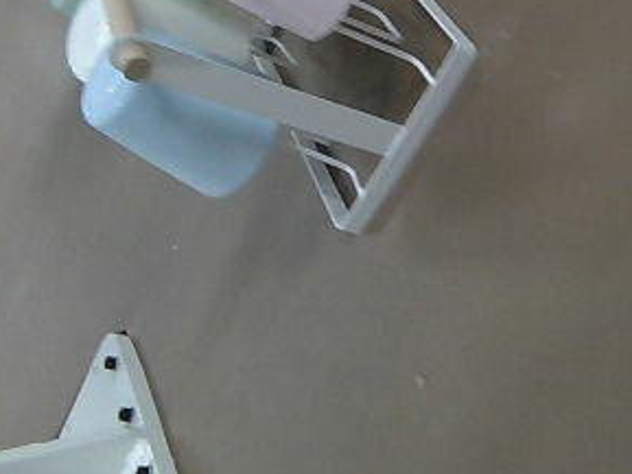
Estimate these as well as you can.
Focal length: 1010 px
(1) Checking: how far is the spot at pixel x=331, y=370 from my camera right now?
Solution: Close to 22.9 inches.
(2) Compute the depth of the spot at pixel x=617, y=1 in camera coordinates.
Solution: It's roughly 17.5 inches from the lens.
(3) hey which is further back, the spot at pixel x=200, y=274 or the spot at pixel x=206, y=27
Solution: The spot at pixel x=200, y=274 is deeper.
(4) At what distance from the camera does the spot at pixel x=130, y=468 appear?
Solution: Around 29.1 inches.
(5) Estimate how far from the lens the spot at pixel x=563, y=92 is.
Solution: I'd estimate 18.2 inches.
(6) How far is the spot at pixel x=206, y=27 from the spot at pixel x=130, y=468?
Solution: About 13.1 inches.
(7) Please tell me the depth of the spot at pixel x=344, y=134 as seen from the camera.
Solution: Approximately 20.9 inches.
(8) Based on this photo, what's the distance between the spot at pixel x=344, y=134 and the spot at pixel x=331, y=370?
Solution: It's about 5.4 inches.
